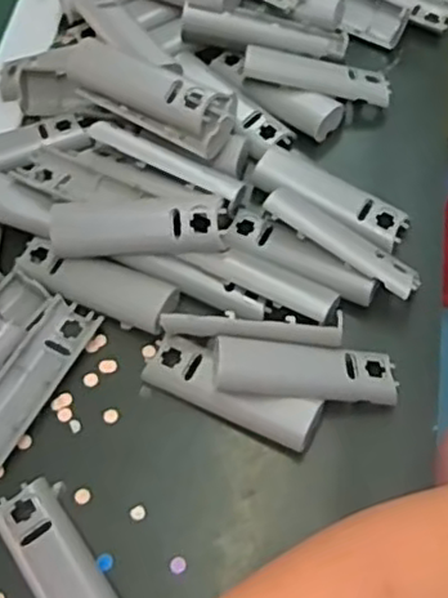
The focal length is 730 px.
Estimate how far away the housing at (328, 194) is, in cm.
47.4
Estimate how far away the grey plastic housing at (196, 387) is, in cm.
41.6
